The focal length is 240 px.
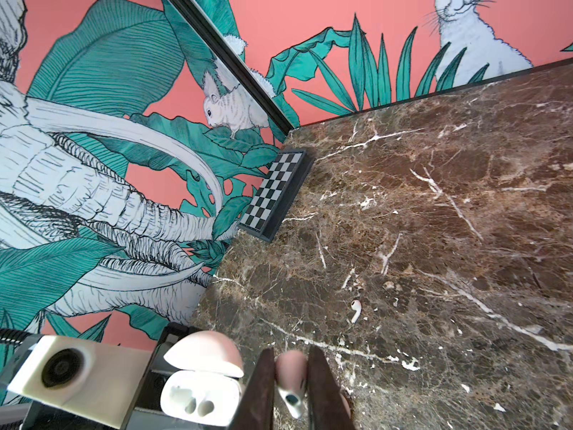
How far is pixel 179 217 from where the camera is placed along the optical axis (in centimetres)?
68.0

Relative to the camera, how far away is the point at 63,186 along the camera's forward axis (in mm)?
524

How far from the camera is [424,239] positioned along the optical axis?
36.3cm

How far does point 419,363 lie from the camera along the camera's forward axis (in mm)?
293

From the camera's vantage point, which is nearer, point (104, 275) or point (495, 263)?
point (495, 263)

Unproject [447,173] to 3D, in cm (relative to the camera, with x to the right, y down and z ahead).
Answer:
(26.1, -6.2, 39.0)

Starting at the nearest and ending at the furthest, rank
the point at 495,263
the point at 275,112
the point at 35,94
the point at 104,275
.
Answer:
the point at 495,263 → the point at 35,94 → the point at 104,275 → the point at 275,112

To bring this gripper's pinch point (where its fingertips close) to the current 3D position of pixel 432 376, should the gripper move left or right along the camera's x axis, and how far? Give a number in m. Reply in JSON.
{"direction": "right", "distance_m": 0.174}

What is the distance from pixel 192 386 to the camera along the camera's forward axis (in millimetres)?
136

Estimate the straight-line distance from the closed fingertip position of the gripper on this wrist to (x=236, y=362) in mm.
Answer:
52

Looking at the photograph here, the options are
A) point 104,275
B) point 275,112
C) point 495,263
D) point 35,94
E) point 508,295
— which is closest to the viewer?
point 508,295

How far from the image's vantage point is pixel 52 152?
1.668ft

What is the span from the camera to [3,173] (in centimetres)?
46.8

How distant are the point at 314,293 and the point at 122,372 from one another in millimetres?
315

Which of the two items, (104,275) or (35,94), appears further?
(104,275)

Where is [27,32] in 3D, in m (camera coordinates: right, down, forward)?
(-0.494, -0.326, 0.476)

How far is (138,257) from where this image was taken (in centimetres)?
62.4

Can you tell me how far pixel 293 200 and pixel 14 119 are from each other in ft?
1.897

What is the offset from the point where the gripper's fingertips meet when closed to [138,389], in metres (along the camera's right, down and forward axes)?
(-0.116, 0.075, 0.093)

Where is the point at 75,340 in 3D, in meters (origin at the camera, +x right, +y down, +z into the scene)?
(-0.141, 0.078, 0.159)

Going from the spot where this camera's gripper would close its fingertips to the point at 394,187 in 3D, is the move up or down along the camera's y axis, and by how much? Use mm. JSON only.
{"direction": "up", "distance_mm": 100}

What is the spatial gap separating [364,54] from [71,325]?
0.872 metres

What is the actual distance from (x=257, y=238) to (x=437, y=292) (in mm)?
438

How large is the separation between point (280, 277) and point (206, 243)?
317 millimetres

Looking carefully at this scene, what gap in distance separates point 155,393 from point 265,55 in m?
0.723

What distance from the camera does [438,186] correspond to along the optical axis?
38.9cm
